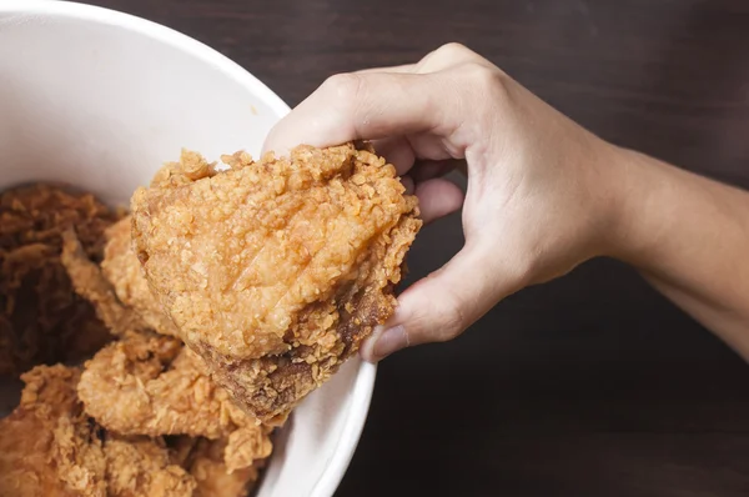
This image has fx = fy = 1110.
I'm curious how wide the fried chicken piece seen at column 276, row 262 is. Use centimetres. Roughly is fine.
11 cm wide.
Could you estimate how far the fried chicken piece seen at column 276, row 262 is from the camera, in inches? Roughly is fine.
17 in from the camera.
